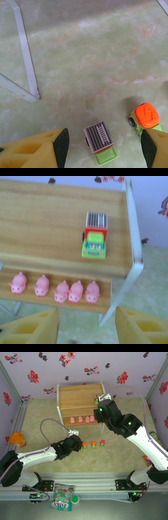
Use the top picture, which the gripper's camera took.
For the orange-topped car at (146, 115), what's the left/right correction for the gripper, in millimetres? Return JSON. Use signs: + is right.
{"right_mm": 49}
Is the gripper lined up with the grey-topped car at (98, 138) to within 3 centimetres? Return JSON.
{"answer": false}
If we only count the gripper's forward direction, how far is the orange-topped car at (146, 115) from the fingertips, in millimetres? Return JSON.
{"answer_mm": 57}
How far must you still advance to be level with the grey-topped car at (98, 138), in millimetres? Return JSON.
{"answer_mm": 35}
